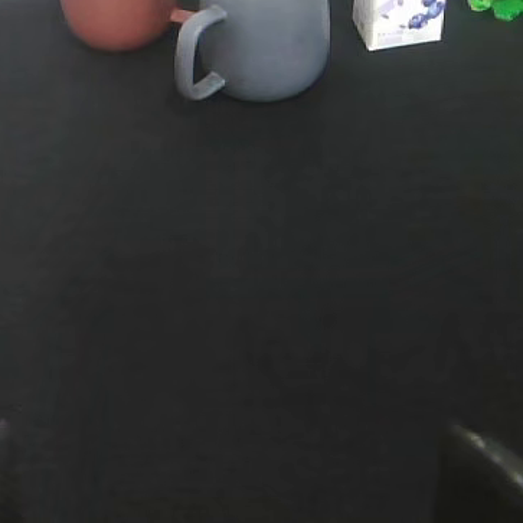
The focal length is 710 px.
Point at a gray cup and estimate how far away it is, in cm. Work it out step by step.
Pixel: (261, 25)
Endpoints: (180, 32), (329, 32)
Apparent size = 329 − 180 = 149 px
True size ≈ 9.8 cm
Distance = focal length × true size ÷ apparent size = 710 × 9.8 ÷ 149 = 46.7 cm
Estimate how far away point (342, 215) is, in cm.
39.6
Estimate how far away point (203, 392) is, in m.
0.325
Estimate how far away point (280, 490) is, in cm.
29.0
